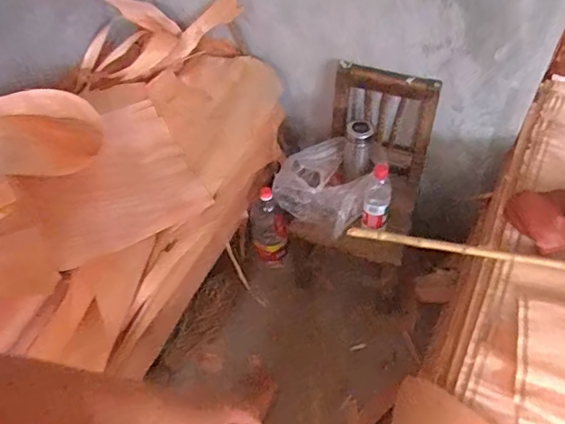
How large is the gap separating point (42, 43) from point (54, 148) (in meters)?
0.353

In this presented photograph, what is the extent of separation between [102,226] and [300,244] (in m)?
0.676

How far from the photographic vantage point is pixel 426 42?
47.93 inches

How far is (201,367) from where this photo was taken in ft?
4.609

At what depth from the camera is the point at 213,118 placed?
1403 millimetres

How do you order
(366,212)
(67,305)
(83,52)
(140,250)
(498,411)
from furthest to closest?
(83,52) > (366,212) > (140,250) > (67,305) > (498,411)

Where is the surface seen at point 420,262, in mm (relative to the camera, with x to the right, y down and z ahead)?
(406, 148, 1443)

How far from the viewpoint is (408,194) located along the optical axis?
1430 mm

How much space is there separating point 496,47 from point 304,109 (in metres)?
0.611

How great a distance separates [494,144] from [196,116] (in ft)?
2.707

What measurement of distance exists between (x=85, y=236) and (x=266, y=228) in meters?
0.656

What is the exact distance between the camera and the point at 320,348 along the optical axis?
149.4 cm

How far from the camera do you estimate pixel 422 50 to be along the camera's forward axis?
124.3cm

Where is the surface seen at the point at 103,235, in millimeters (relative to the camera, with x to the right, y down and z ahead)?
(-409, 54, 1114)

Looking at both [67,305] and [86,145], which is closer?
[67,305]

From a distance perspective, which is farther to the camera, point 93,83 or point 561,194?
point 93,83

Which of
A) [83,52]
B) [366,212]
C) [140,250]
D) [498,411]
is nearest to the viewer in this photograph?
[498,411]

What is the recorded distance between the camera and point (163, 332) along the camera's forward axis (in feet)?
4.267

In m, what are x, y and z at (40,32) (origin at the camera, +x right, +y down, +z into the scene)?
(-0.623, -0.462, 1.260)

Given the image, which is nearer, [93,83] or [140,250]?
[140,250]

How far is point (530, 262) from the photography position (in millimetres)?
948

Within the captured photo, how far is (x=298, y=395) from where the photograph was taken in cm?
141.8

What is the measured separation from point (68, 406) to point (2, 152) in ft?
2.438
